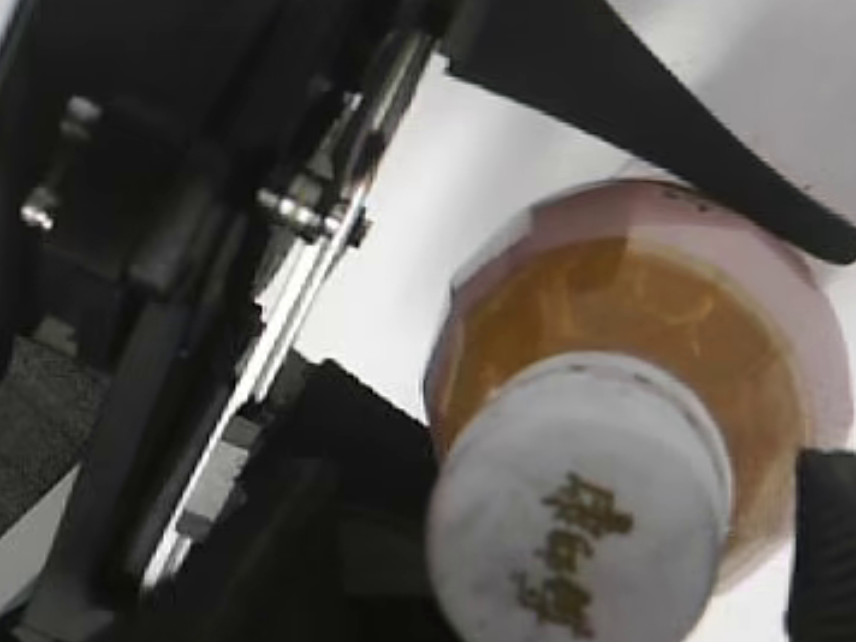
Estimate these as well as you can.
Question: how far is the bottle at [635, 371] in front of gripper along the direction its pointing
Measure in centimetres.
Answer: Something like 1.2 centimetres.

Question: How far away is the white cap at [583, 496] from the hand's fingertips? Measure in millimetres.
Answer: Estimated at 10 millimetres.

